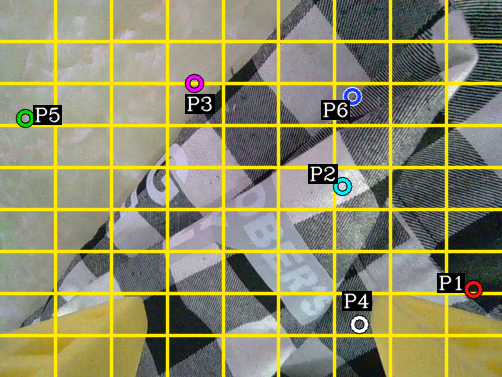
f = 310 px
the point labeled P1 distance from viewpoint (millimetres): 131
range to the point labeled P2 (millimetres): 118
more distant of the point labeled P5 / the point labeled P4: point labeled P5
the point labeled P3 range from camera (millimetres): 165
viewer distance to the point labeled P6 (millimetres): 129
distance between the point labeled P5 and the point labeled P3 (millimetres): 144
